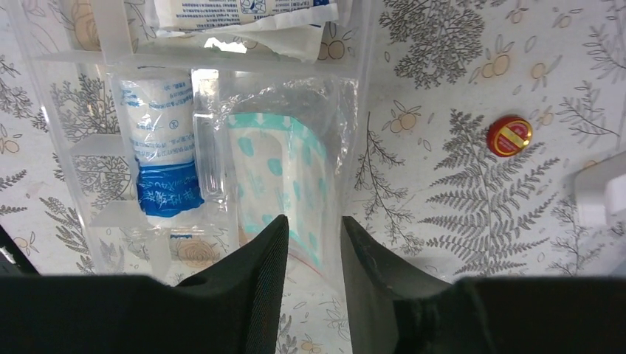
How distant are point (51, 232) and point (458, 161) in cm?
27.6

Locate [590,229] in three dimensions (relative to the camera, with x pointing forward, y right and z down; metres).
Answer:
(0.249, 0.216, 0.039)

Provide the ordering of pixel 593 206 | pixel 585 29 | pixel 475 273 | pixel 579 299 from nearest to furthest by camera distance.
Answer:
pixel 579 299 → pixel 585 29 → pixel 593 206 → pixel 475 273

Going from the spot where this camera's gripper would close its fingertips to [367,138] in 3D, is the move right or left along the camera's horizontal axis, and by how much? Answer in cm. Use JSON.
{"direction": "right", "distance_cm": 3.2}

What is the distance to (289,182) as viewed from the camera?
0.19 meters

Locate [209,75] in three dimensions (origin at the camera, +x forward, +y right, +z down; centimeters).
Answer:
(16.1, -5.4, -5.3)

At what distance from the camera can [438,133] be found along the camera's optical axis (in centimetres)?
19.9

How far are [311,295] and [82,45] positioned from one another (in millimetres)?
222

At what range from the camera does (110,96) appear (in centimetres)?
17.4

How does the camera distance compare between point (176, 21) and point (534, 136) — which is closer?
point (176, 21)

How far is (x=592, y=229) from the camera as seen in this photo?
24.9 centimetres

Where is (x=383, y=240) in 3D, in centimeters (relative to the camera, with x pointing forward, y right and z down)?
(23.8, 5.0, 4.5)

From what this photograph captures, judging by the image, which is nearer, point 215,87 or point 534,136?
point 215,87

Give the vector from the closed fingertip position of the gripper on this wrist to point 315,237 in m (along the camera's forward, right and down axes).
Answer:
(0.064, 0.000, 0.020)

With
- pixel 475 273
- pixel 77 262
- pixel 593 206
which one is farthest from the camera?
pixel 475 273

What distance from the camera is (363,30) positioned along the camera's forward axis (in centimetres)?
16.7

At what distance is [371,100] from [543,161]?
0.13m

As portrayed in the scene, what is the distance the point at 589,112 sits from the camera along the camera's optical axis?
7.88 inches

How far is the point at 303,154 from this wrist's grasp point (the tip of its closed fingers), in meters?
0.05

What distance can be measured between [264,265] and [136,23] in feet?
0.47

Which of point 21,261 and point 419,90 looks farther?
point 21,261

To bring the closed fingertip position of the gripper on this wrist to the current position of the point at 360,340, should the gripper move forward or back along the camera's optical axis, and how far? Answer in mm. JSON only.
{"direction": "back", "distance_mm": 65}

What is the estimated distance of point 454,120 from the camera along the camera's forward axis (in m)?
0.20

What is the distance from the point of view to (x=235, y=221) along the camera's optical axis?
21.3 centimetres

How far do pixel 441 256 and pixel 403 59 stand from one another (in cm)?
15.5

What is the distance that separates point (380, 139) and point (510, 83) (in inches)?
3.24

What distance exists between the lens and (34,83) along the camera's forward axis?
0.17 meters
